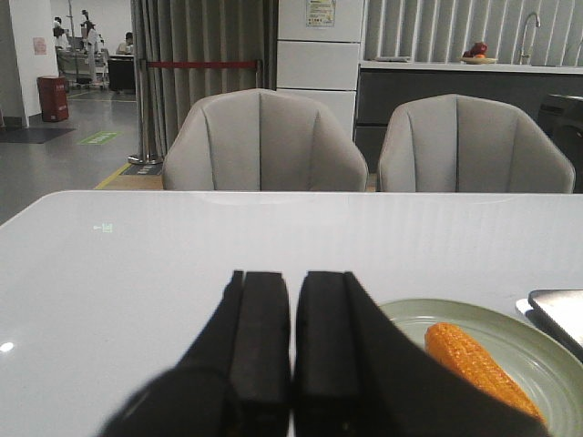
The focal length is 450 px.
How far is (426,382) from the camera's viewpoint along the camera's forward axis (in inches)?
2.76

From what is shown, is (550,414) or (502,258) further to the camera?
(502,258)

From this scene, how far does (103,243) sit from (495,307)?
51.3 centimetres

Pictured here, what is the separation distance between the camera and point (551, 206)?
2.774 ft

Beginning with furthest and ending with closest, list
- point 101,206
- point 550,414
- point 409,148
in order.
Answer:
point 409,148
point 101,206
point 550,414

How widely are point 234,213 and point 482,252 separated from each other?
393 mm

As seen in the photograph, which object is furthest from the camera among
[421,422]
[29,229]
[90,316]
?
[29,229]

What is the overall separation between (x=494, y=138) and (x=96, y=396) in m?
1.12

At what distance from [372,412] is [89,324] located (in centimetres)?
44.6

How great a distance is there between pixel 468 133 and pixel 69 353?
1.09 metres

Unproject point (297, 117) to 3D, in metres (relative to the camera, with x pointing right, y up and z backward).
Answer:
(0.013, 0.207, -1.147)

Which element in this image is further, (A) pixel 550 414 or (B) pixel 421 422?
(A) pixel 550 414

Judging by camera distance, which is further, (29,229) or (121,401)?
(29,229)

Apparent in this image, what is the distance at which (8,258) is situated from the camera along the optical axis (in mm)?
583

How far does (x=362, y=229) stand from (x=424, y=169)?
21.58 inches

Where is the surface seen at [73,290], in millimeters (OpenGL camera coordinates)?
(-249, -105, -512)

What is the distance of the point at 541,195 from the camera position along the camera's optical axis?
2.968ft

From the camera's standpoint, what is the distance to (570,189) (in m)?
1.08

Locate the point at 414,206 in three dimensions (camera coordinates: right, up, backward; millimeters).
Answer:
(225, -15, -826)

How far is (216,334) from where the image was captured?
8.6 centimetres

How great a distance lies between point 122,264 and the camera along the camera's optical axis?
0.58 meters

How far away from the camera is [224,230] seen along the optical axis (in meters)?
0.69

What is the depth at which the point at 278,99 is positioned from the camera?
3.829 feet
